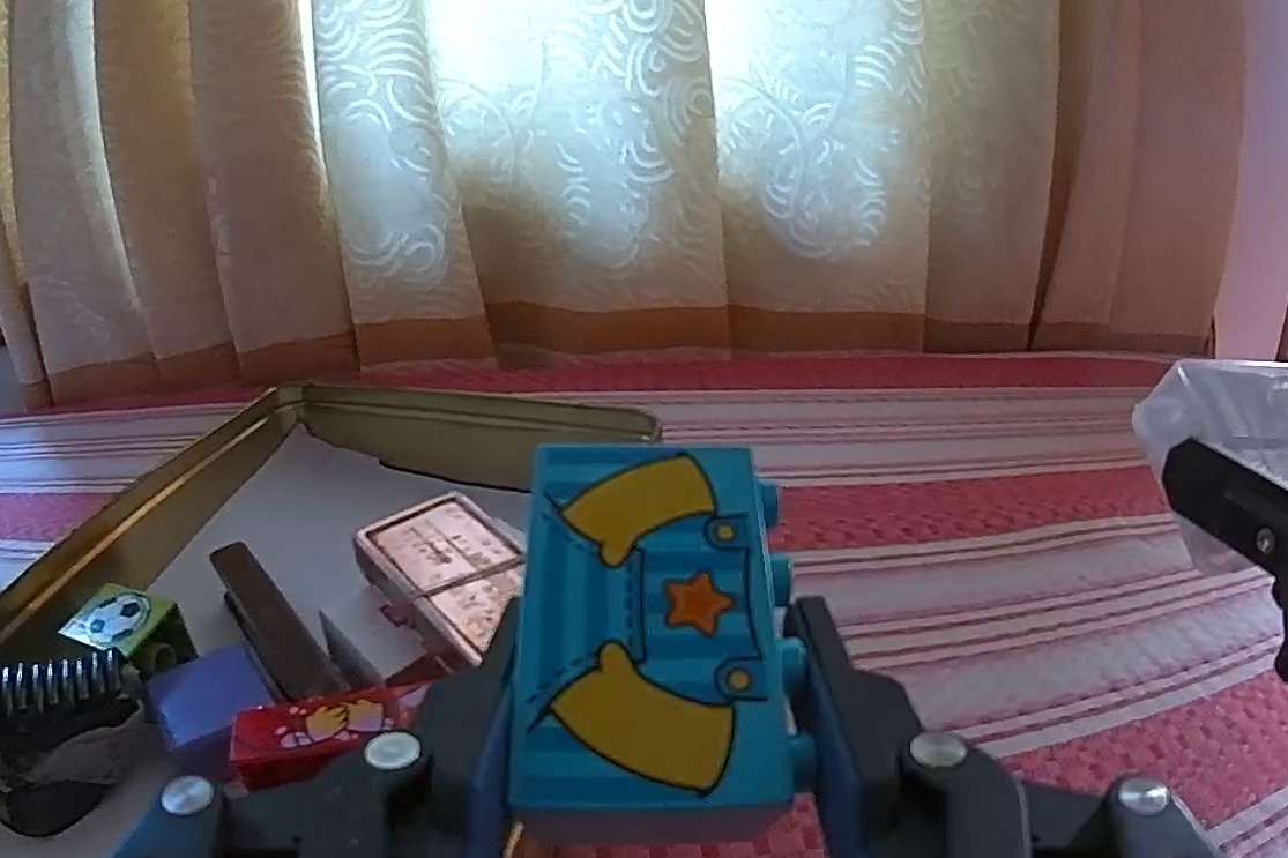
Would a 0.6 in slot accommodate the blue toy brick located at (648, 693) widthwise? No.
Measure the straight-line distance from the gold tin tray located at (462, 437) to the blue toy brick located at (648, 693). Approximately 9.5 in.
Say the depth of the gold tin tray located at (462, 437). Approximately 12.3 in.
